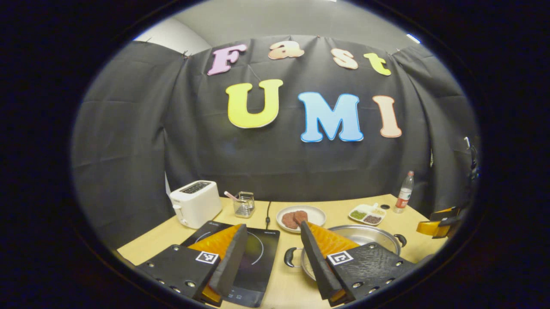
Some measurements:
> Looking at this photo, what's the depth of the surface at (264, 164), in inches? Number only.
30.8
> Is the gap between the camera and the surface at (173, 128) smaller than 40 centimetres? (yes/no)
no
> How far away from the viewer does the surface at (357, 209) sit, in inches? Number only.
20.7
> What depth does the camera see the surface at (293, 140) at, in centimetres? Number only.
75.3
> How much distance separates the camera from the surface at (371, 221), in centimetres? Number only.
40.6
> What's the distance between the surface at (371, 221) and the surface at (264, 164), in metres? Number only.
0.642
